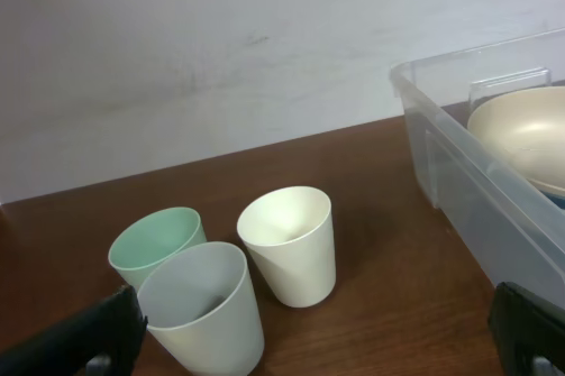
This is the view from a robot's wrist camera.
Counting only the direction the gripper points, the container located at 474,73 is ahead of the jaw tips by 32.6 cm.
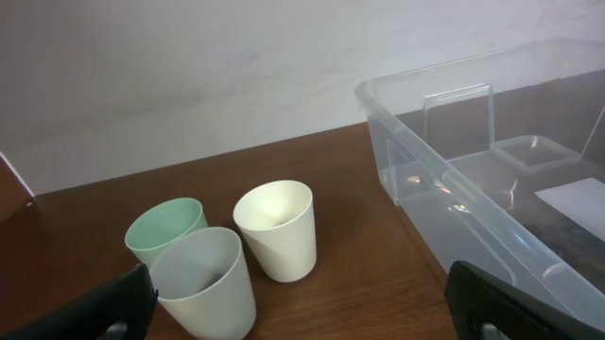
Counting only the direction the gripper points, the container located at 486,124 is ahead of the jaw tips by 33.1 cm.
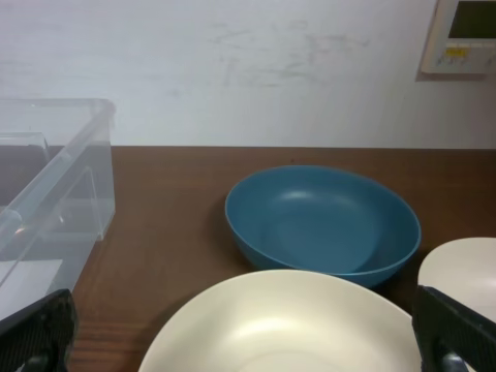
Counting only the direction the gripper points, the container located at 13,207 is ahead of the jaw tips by 10.7 cm.
